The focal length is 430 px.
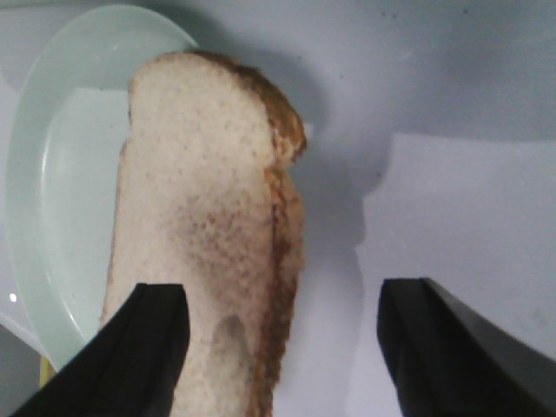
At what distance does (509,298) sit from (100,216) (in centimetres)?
19.5

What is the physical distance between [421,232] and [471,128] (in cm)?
3.7

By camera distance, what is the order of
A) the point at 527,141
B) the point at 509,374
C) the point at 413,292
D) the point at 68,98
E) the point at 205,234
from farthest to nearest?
the point at 68,98
the point at 205,234
the point at 527,141
the point at 413,292
the point at 509,374

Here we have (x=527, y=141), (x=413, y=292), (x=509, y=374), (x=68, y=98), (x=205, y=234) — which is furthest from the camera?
(x=68, y=98)

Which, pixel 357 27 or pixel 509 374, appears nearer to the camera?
pixel 509 374

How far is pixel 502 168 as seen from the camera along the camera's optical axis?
5.14 inches

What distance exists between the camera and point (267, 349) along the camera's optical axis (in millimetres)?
134

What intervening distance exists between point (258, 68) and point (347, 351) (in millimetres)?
117

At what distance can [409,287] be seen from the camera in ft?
0.345

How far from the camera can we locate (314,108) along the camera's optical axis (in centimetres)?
16.4

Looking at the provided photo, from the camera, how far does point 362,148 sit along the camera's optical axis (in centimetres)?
15.5

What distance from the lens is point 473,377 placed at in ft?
0.253

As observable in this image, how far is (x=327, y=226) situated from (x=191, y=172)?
55mm

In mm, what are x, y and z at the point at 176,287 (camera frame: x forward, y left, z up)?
(110, 25, -23)

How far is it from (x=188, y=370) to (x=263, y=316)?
42mm

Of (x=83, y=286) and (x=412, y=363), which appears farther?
(x=83, y=286)

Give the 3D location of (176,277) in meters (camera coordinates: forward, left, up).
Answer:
(0.159, 0.037, -0.029)

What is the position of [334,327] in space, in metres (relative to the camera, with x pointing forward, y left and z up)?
(0.163, -0.022, -0.049)

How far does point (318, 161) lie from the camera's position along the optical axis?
164 millimetres

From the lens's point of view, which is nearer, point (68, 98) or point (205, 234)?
point (205, 234)

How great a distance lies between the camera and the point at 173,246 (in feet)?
0.527

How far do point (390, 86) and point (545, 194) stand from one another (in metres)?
0.058

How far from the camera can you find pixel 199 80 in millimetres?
149
